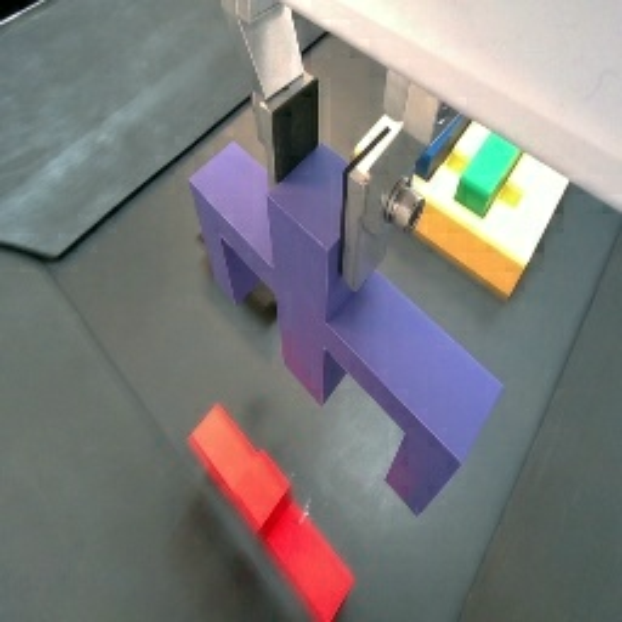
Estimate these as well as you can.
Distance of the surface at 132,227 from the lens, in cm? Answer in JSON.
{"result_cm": 52.4}
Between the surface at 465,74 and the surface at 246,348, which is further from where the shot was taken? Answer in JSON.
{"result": "surface at 246,348"}
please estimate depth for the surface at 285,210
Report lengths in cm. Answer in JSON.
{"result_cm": 14.0}
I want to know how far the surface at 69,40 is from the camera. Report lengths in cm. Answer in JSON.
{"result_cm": 50.5}
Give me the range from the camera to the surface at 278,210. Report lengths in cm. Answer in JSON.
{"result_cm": 14.3}
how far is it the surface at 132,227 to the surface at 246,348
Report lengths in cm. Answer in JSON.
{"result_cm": 22.7}
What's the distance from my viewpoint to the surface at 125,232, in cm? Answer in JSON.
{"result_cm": 51.9}
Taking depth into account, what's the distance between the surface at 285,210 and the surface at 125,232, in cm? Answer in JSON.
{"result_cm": 45.2}
